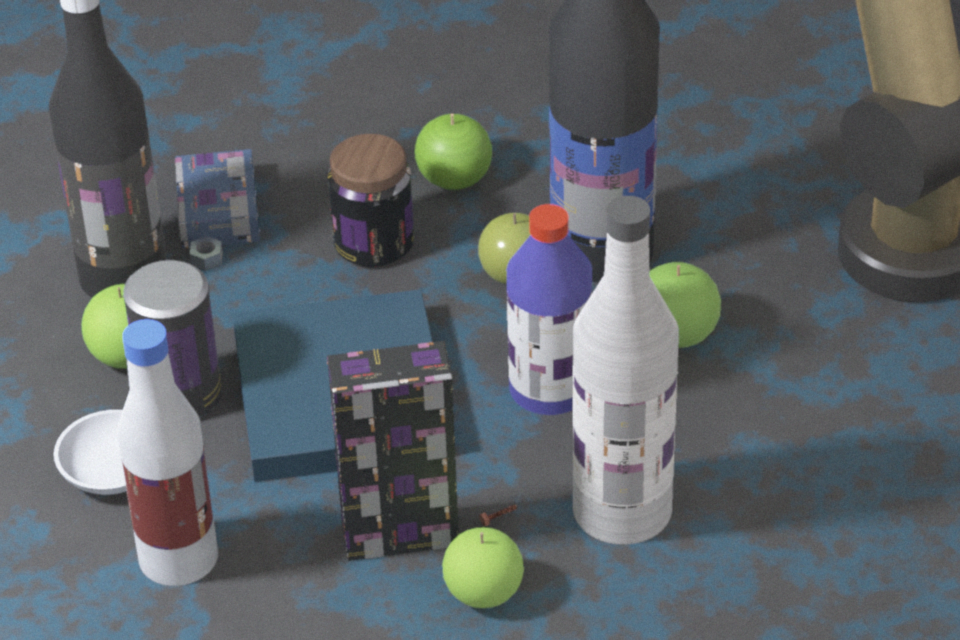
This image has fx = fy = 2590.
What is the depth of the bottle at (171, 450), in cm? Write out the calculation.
Real span ~ 5.9 cm
Edges: (121, 459), (202, 446)
Span in pixels = sqrt((202 - 121)**2 + (459 - 446)**2) = 82 px
Depth = focal length * real span / span in pixels = 2590 * 5.9 / 82 = 186.4 cm
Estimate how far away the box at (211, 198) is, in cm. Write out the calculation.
Real span ~ 6.7 cm
Edges: (178, 202), (255, 195)
Span in pixels = sqrt((255 - 178)**2 + (202 - 195)**2) = 77 px
Depth = focal length * real span / span in pixels = 2590 * 6.7 / 77 = 225.4 cm
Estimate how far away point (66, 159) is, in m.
2.081
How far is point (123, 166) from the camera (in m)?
2.082
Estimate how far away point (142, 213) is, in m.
2.125
